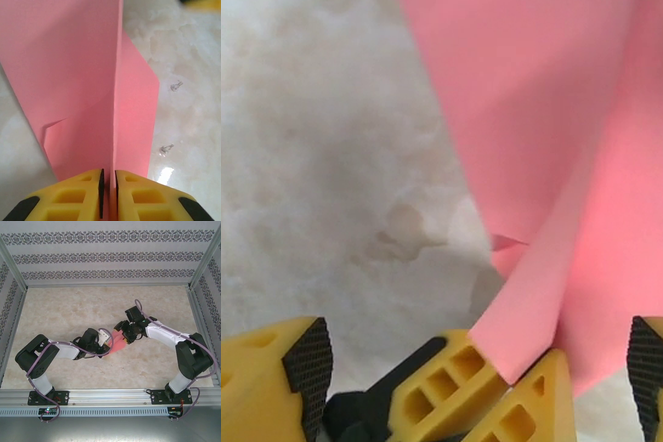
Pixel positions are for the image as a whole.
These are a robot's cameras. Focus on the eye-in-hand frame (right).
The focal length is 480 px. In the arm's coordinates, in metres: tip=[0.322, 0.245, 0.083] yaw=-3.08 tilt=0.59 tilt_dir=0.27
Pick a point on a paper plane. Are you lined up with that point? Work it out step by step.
Paper plane: at (635, 130)
Going straight down, the gripper lands at: (612, 166)
Offset right in the picture ≈ 0.005 m
Offset up in the picture ≈ 0.014 m
Picture right, in the arm's axes = (cos(yaw), sin(yaw)) = (cos(-3.08), sin(-3.08)) = (-0.998, -0.062)
Picture up, in the arm's axes = (-sin(yaw), cos(yaw)) = (0.062, -0.998)
Move = offset right × picture right + offset up × picture up = 0.005 × (-0.998, -0.062) + 0.014 × (0.062, -0.998) = (-0.004, -0.014) m
Target = tip + move = (0.322, 0.245) + (-0.004, -0.014) = (0.318, 0.231) m
Distance to move = √((-0.004)² + (-0.014)²) = 0.015 m
Lined up (within 0.02 m)? 0.015 < 0.02, so yes
